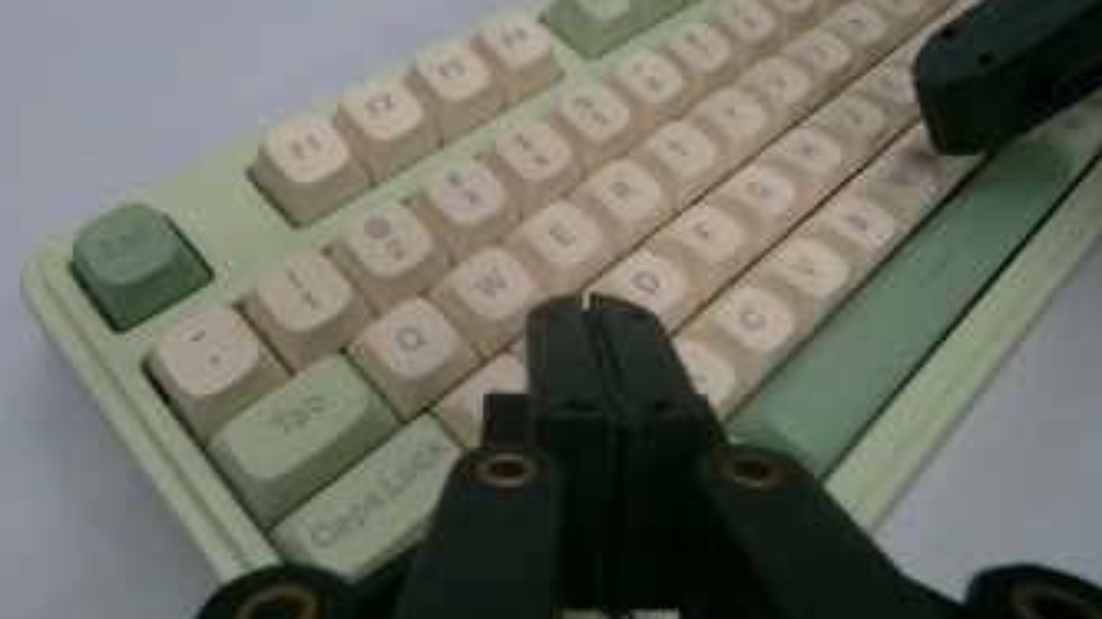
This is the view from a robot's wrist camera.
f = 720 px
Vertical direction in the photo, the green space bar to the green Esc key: up.
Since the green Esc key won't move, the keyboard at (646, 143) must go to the left in the image to meet it.
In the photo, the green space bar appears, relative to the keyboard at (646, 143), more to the right.
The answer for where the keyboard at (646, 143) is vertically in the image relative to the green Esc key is up.
